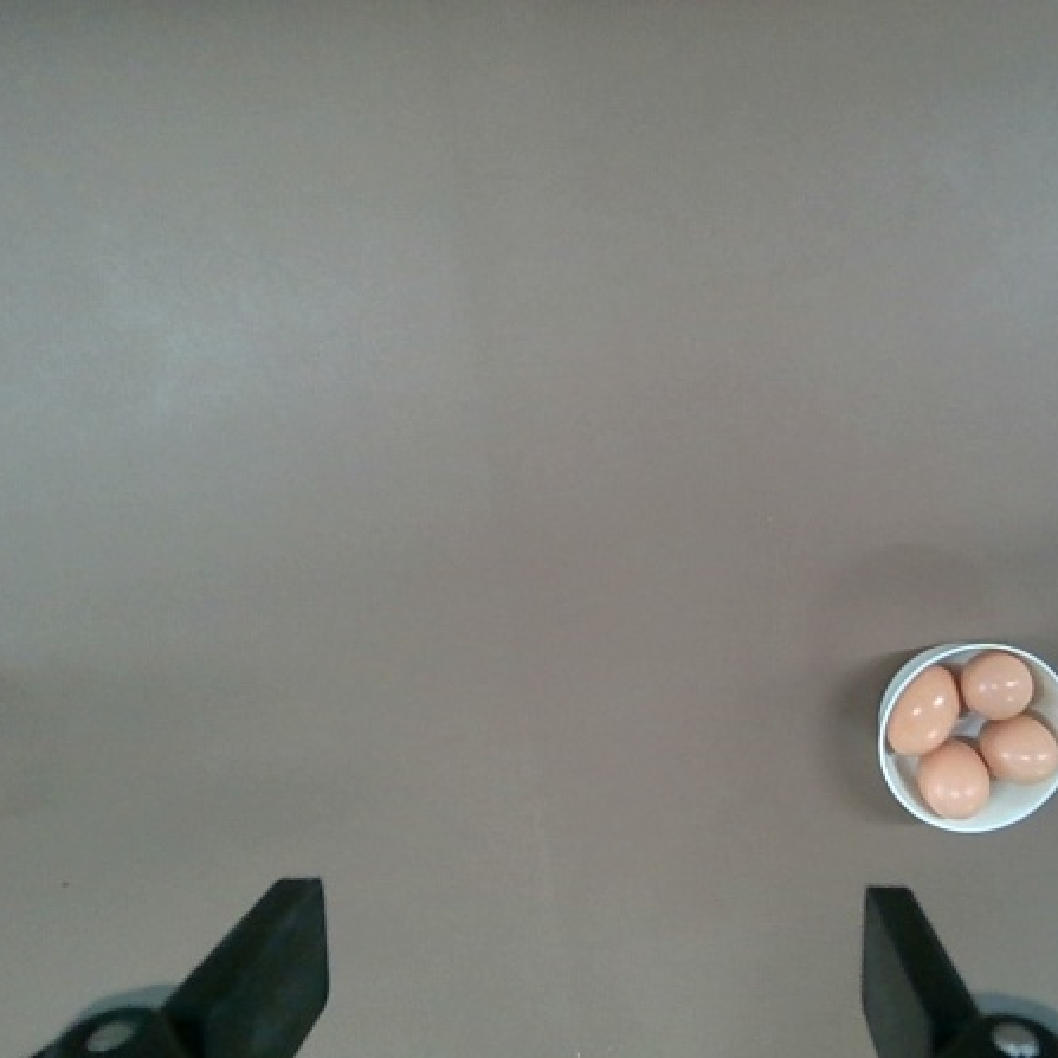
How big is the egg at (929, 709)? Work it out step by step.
True size ~ 5.4 cm
Endpoints: (891, 749), (954, 685)
Size in the image = sqrt((954 - 891)**2 + (749 - 685)**2) = 90 px
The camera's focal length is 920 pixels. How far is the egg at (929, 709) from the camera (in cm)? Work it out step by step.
Distance from the camera = focal length * true size / size in the image = 920 * 5.4 / 90 = 55.2 cm
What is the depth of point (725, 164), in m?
0.519
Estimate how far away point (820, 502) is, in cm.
55.9
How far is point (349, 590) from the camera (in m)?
0.562
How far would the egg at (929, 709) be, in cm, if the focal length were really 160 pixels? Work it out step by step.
Distance from the camera = focal length * true size / size in the image = 160 * 5.4 / 90 = 9.6 cm
